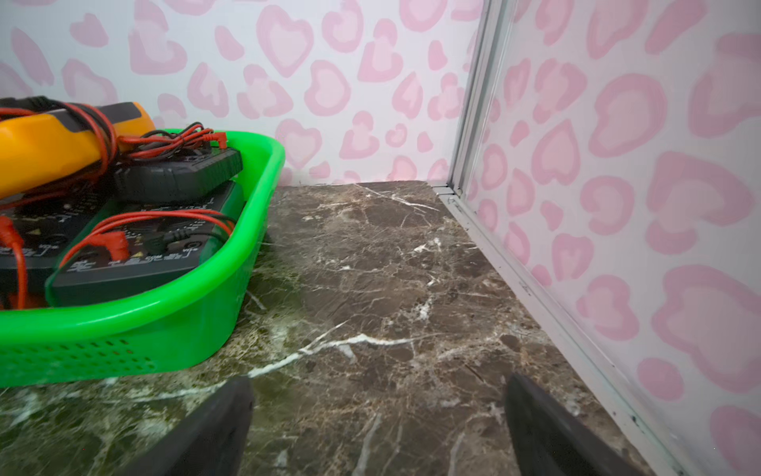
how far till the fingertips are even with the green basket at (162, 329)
About 53 millimetres

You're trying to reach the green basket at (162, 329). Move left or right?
Left

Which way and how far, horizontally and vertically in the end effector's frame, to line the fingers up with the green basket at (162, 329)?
Left: 126 millimetres, down: 26 millimetres

